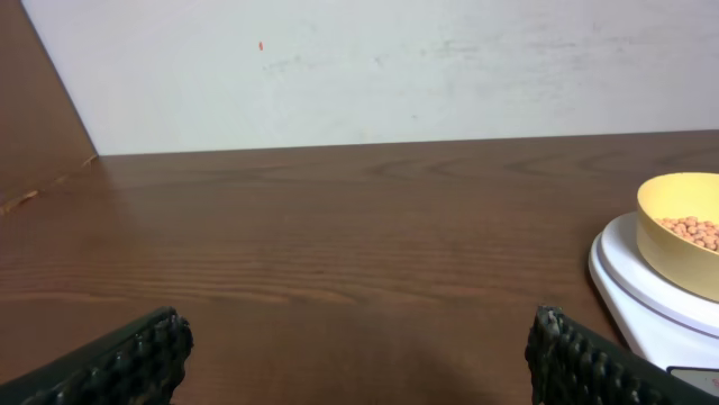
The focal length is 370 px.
Lining my fingers up with the bowl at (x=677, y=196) takes a sideways move of 26 centimetres right.
The side-to-side move that centers the gripper on the scale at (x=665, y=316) is 21 centimetres right.
